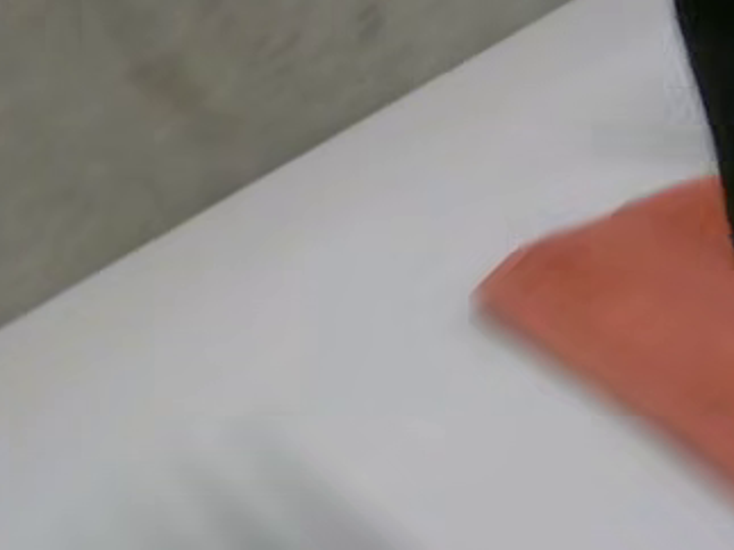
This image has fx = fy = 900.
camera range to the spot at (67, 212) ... 64.3 centimeters
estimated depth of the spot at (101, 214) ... 65.6 centimeters
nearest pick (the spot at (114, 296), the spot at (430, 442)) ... the spot at (430, 442)
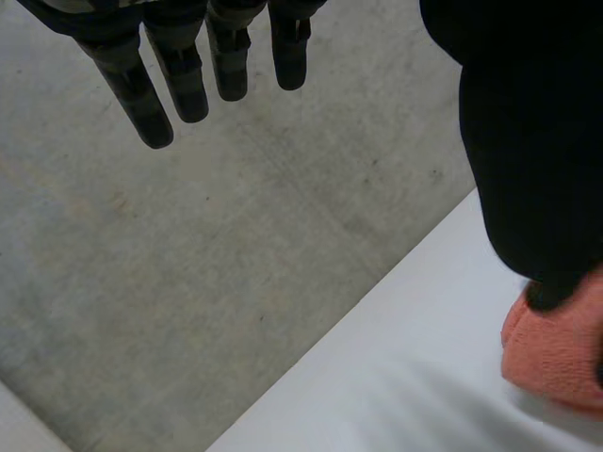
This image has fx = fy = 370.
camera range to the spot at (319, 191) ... 66.8 centimeters
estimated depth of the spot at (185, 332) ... 62.8 centimeters
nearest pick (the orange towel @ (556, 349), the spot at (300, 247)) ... the orange towel @ (556, 349)
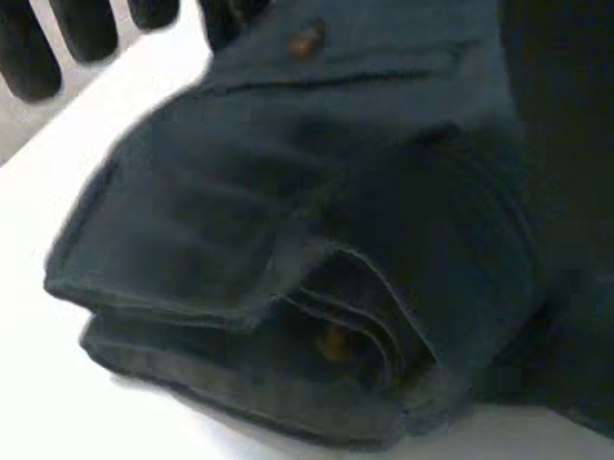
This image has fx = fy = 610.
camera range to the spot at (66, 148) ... 60.0 centimeters
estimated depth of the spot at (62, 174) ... 53.8 centimeters
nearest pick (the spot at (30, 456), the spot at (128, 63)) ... the spot at (30, 456)
